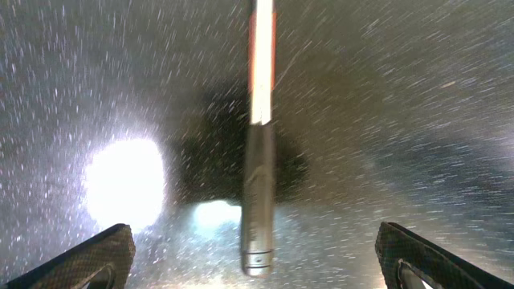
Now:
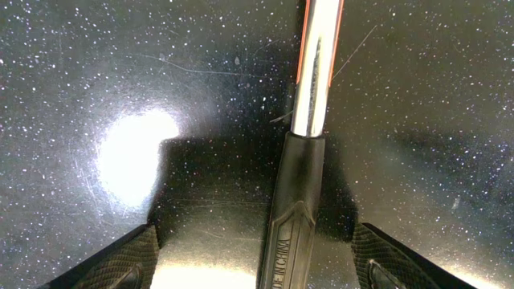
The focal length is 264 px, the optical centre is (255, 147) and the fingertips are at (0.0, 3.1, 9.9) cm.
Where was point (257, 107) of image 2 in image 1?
[230, 121]
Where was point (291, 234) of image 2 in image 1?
[258, 189]
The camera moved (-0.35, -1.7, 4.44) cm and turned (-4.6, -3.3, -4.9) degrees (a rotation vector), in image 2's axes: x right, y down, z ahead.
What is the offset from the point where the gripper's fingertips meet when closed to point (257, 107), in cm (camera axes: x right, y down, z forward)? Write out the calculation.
Same point in image 1: (230, 121)
Lens distortion: small
Without the rotation = (230, 121) rotated by (4.6, 3.3, 4.9) degrees = (248, 98)
Disparity in x = 248 - 257 = -9 px, too small to triangulate
Depth ≈ 8.6 cm
Right of the camera = (x - centre x) × depth / focal length = (257 - 255) × 8.6 / 264 = 0.1 cm
Down from the camera = (y - centre y) × depth / focal length = (107 - 147) × 8.6 / 264 = -1.3 cm
Offset = (right, down, depth) - fingertips = (0.1, -1.3, 8.6) - (0.0, 3.1, 9.9) = (0.1, -4.4, -1.3) cm
Is that point where the fingertips would close? no
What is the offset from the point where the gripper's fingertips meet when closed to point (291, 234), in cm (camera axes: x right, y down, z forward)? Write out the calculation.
Same point in image 1: (258, 189)
Lens distortion: small
Without the rotation = (258, 189) rotated by (4.6, 3.3, 4.9) degrees = (270, 168)
Disparity in y = 168 - 234 = -66 px
Pixels from centre = 168 - 147 = 21 px
Depth = (focal length × move down - pixels from centre × move ahead) / disparity = (264 × (-1.7) - 21 × 4.44) / (-66) = (-448.8 - 93.24) / (-66) = -542.04 / (-66) = 8.2 cm
Right of the camera = (x - centre x) × depth / focal length = (291 - 255) × 8.2 / 264 = 1.1 cm
Down from the camera = (y - centre y) × depth / focal length = (234 - 147) × 8.2 / 264 = 2.7 cm
Offset = (right, down, depth) - fingertips = (1.1, 2.7, 8.2) - (0.0, 3.1, 9.9) = (1.1, -0.4, -1.7) cm
Is that point where the fingertips would close? maybe
